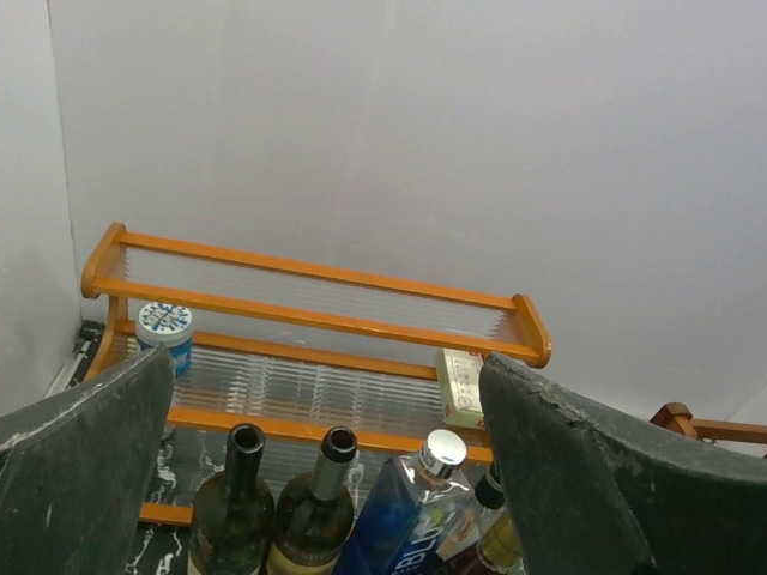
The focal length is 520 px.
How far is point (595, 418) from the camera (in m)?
0.089
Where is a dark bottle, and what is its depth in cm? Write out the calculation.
Location: (233, 508)
Edges: (196, 497), (272, 504)
Apparent span = √((272 - 196)² + (504 - 497)²) = 76 px
Physical span ≈ 6.7 cm
Depth = focal length × physical span / apparent span = 520 × 6.7 / 76 = 45.8 cm
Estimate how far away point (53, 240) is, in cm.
70.0
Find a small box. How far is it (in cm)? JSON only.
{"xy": [458, 364], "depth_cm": 67.1}
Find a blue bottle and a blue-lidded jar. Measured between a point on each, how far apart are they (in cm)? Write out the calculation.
Blue bottle: pixel (420, 496), depth ≈ 41.6 cm
Blue-lidded jar: pixel (162, 322), depth ≈ 57.4 cm
Difference across the image ≈ 29.0 cm
Depth difference = 57.4 - 41.6 = 15.8 cm
Straight-line distance = √(difference across the image² + depth difference²) = √(29.0² + 15.8²) = 33.0 cm
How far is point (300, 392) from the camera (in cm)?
64.1
